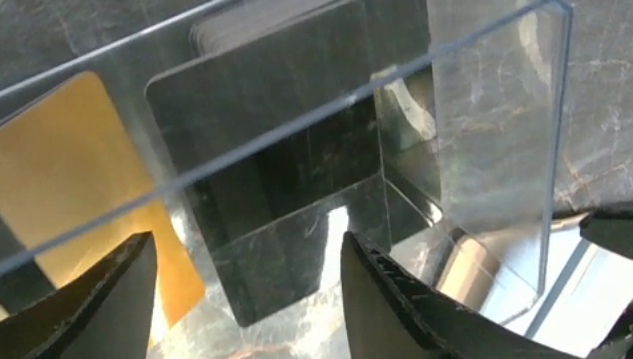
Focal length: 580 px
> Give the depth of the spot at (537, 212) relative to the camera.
Around 25.9 cm.
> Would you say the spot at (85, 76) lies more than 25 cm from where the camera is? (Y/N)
N
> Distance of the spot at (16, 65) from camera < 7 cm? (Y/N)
N
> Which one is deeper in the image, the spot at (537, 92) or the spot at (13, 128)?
The spot at (537, 92) is the more distant one.
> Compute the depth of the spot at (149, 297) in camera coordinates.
The spot at (149, 297) sits about 12.7 cm away.
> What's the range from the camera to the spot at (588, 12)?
20.9 cm from the camera.
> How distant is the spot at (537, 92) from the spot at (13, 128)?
Roughly 17.7 cm.
